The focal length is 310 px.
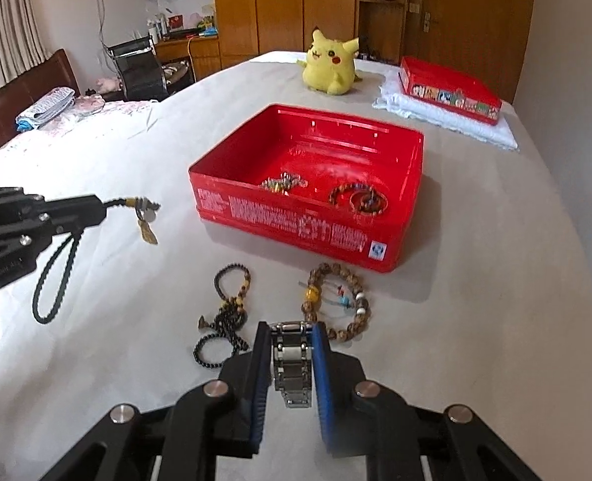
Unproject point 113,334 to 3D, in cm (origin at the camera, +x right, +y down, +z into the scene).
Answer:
(-18.0, 9.1, 25.1)

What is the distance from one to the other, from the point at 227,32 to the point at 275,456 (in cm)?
258.1

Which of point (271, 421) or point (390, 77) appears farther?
point (390, 77)

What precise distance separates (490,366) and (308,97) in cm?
64.9

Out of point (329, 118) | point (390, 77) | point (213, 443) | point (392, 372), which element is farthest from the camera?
point (390, 77)

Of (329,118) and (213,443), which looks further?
(329,118)

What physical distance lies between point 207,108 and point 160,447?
2.268 ft

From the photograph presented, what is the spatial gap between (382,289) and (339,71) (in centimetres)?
54.7

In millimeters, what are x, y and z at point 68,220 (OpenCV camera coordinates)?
(-141, -15, 151)

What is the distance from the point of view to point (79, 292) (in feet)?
0.93

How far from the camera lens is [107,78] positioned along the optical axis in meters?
2.13

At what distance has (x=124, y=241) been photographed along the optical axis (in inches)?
13.37

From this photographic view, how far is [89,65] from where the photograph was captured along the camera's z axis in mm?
1972

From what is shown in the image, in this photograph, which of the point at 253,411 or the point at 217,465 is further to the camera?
the point at 217,465

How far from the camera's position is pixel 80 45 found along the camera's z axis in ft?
5.89

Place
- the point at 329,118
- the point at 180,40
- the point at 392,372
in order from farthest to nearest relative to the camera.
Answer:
the point at 180,40
the point at 329,118
the point at 392,372

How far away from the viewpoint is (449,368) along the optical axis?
0.750ft

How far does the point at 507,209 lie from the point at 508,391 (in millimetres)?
291

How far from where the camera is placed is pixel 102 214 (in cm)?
18.0

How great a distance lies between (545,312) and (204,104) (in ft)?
2.47

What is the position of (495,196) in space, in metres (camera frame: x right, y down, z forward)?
(0.320, -0.075, 0.409)

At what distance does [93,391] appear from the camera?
0.679 feet

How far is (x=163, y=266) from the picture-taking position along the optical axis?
31.3cm
